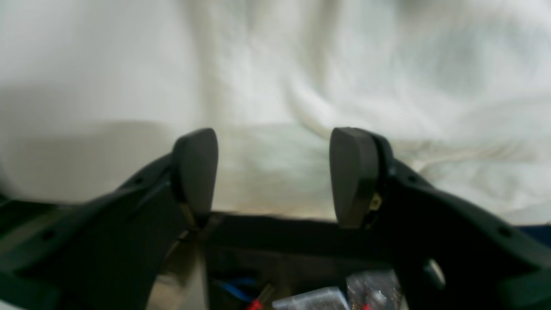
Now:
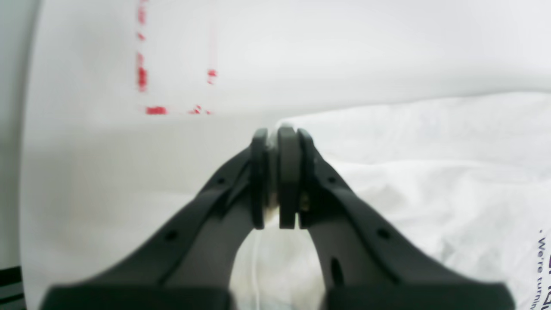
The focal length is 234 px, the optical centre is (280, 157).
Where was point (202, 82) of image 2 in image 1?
out of view
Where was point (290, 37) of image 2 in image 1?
out of view
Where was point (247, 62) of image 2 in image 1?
out of view
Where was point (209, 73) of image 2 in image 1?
out of view
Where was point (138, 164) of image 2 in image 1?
out of view
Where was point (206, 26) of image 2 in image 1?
out of view
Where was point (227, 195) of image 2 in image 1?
on the gripper
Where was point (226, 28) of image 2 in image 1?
out of view
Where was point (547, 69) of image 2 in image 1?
out of view
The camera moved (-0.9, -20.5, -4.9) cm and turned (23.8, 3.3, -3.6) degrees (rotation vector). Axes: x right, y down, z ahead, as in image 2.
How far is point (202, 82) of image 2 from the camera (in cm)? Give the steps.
Same point in image 1: out of view, so can't triangulate
Estimated depth: about 24.0 cm
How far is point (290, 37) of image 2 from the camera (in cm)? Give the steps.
Same point in image 1: out of view, so can't triangulate
Estimated depth: about 23.0 cm
